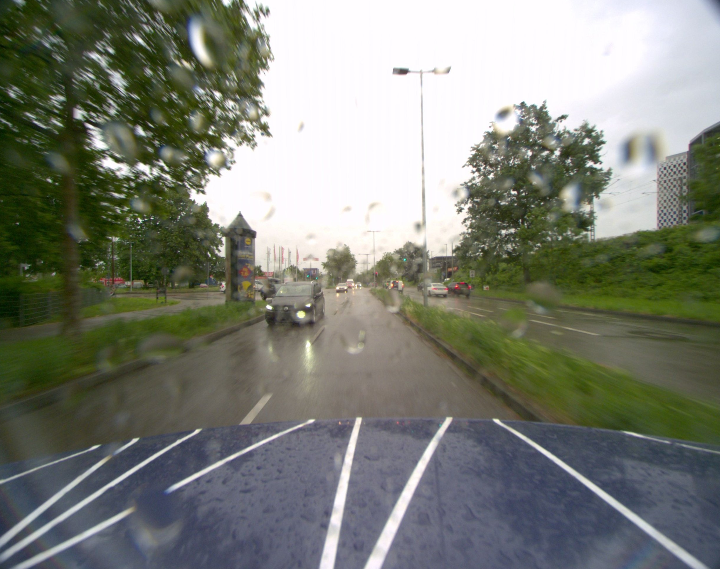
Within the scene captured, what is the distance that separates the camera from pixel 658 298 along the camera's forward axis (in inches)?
676

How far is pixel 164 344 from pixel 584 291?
31758mm

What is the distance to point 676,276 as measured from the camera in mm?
19216

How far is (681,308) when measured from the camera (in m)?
13.4

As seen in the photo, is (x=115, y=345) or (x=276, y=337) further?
(x=276, y=337)

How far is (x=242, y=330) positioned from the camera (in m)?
9.79

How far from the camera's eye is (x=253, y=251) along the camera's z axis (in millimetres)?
14752

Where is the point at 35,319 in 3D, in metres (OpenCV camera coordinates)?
(-13.86, 1.48, 11.36)

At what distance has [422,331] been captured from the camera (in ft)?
26.3

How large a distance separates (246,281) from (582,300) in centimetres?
2382

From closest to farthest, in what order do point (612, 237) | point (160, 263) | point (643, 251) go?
point (643, 251), point (612, 237), point (160, 263)

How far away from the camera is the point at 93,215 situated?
29.1ft

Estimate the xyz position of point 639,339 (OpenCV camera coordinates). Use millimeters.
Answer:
(8206, 1608, 7913)

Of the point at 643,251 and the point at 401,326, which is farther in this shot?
the point at 643,251

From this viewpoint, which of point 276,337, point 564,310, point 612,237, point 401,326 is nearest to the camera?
point 276,337

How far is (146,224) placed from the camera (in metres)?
54.2

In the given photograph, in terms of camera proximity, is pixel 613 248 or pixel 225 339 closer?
pixel 225 339

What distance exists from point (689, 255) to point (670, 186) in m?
66.6

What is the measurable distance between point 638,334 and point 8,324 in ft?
73.9

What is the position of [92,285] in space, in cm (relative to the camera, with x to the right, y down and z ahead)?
(-2058, 9, 2045)

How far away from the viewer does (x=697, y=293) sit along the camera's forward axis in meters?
16.1

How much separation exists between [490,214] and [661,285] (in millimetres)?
18137

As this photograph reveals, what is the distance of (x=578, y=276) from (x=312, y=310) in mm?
29829
